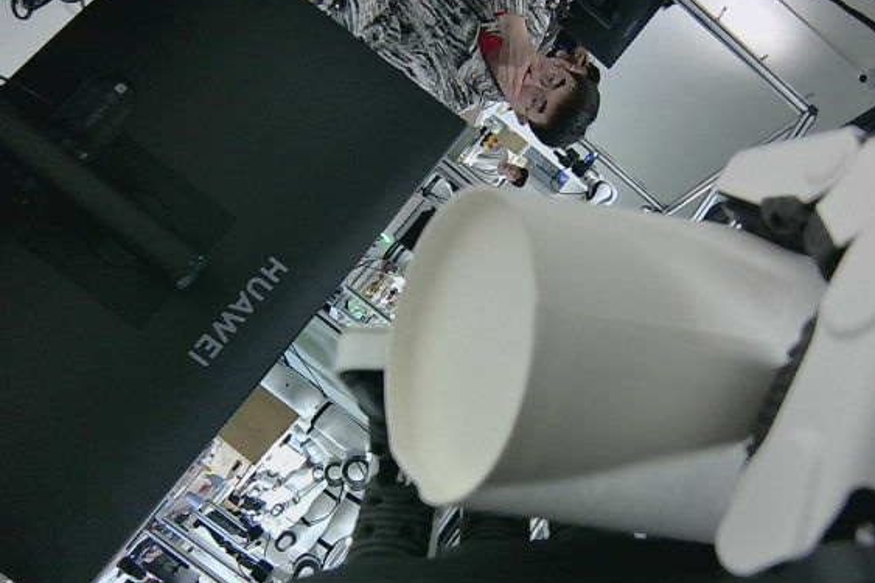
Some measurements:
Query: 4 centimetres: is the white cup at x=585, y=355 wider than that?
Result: yes
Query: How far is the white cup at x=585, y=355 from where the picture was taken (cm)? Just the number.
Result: 10.4
